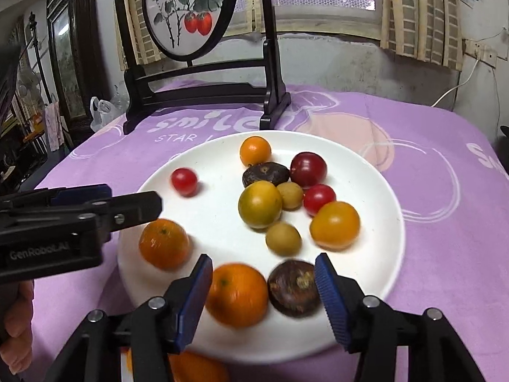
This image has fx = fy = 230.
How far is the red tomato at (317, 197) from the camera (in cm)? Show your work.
Physical size ≈ 3.0 cm
Edge pixels: (304, 207), (331, 188)
Size in pixels = sqrt((331 - 304)^2 + (207 - 188)^2) = 33 px
Distance = focal length * physical size / size in pixels = 230 * 3.0 / 33 = 20.9 cm
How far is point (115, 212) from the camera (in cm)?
9.4
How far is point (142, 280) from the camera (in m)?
0.153
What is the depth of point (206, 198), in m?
0.243
